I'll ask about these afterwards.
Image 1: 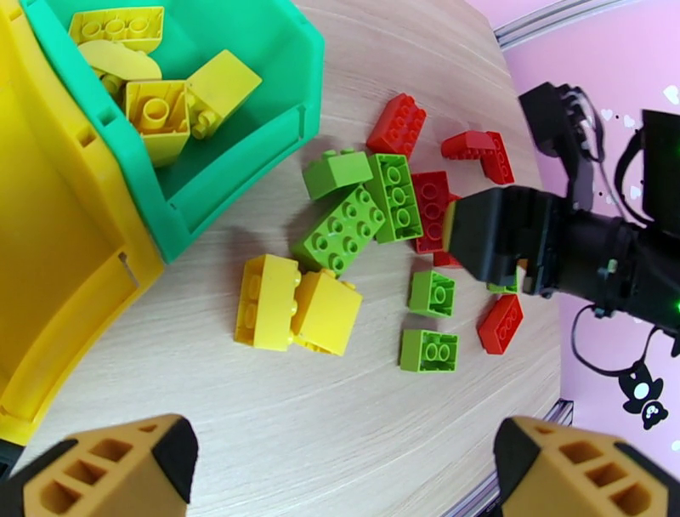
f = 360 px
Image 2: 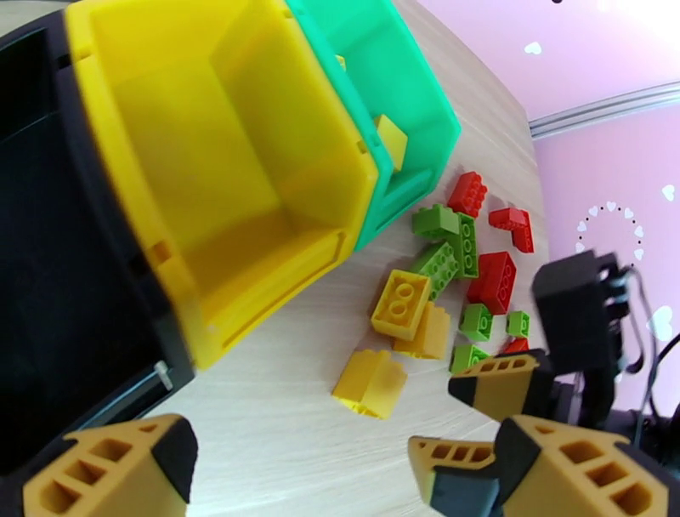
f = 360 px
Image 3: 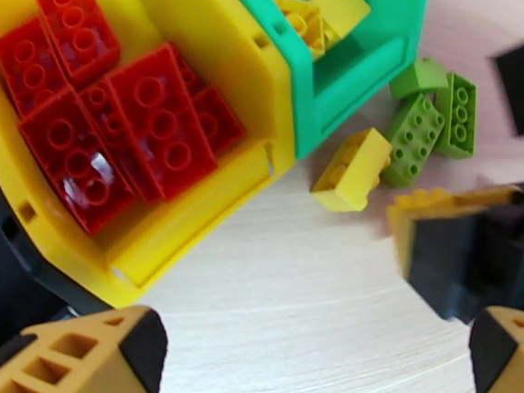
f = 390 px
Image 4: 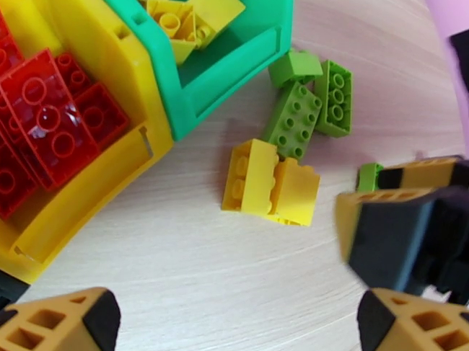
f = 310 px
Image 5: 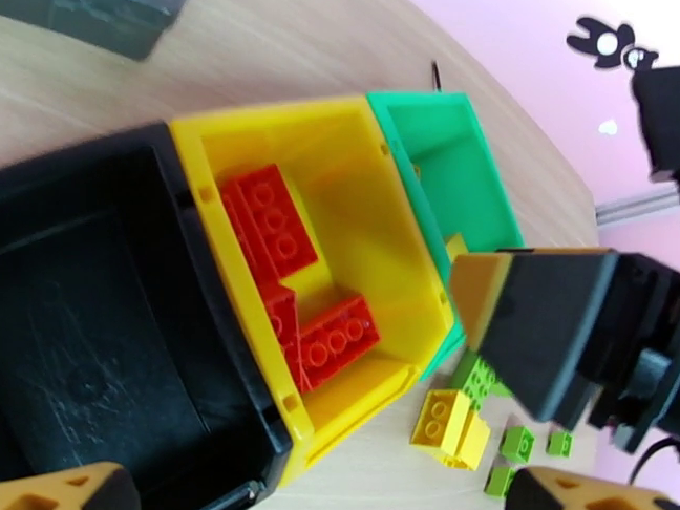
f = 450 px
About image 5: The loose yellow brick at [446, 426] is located 24 cm from the end effector's fingertips.
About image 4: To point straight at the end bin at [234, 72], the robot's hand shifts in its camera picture up.
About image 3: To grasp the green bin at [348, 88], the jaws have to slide right.
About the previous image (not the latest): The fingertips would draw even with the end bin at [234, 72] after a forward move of 13 cm.
